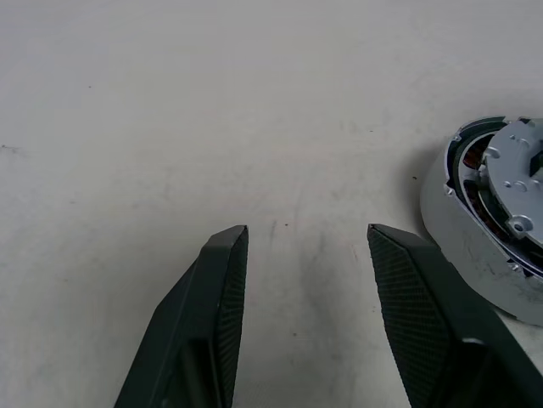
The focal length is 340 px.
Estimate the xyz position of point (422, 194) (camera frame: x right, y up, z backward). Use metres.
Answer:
(0.064, 0.005, -0.142)

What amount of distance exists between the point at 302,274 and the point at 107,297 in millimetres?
72

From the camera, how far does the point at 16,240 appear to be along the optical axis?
13.1cm

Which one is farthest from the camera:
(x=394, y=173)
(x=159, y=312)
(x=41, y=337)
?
(x=394, y=173)

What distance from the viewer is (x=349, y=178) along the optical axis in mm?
156

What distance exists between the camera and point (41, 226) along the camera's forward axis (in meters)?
0.14

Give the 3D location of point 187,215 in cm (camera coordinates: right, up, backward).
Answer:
(-3.6, -0.4, -14.2)

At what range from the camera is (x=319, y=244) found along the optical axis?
0.445ft

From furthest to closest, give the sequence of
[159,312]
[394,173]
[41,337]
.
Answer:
1. [394,173]
2. [41,337]
3. [159,312]

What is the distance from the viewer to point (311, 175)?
0.511 ft

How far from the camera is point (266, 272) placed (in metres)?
0.13

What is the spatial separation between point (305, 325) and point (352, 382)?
0.074 feet

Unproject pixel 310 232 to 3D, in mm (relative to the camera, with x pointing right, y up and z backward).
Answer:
(16, -11, -139)

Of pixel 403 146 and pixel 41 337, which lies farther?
pixel 403 146

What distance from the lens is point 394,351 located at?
8.0 centimetres

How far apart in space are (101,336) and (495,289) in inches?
5.40

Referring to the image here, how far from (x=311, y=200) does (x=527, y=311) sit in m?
0.09

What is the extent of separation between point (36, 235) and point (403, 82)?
0.20 metres

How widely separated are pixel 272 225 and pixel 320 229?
0.78 inches

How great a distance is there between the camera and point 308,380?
104 mm

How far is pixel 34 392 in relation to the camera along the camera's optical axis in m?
0.10

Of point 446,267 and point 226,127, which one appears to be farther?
point 226,127
